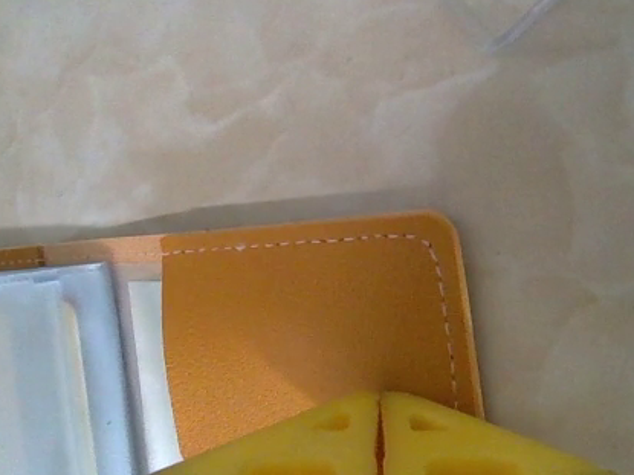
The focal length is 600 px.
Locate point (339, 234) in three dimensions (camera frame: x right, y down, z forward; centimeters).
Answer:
(0.4, -0.1, 9.6)

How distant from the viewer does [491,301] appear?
3.43 inches

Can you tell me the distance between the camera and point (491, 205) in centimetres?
8.5

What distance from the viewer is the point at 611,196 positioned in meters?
0.076

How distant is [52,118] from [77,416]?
0.065m

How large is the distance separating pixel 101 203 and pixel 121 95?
24mm

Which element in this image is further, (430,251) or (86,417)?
(86,417)

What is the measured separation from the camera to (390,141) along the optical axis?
0.305ft

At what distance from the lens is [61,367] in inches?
5.10

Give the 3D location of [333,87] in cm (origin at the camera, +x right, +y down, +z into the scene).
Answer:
(0.3, -2.5, 9.7)

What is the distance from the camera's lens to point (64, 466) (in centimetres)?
13.3

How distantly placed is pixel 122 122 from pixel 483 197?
7.8cm

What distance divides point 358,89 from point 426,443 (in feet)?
0.176

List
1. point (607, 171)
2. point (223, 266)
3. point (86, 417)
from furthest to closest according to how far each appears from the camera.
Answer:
point (86, 417)
point (223, 266)
point (607, 171)

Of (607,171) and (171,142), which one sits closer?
(607,171)

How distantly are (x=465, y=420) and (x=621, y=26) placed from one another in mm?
55

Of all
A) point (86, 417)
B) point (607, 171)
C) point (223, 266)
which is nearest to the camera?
point (607, 171)

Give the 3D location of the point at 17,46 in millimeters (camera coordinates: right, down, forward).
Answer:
(-69, -45, 144)

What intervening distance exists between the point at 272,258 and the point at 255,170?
1.7 centimetres

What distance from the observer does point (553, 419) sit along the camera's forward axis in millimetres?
84

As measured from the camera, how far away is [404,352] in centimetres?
9.2

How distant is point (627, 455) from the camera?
7.9cm

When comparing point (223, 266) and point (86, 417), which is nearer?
point (223, 266)
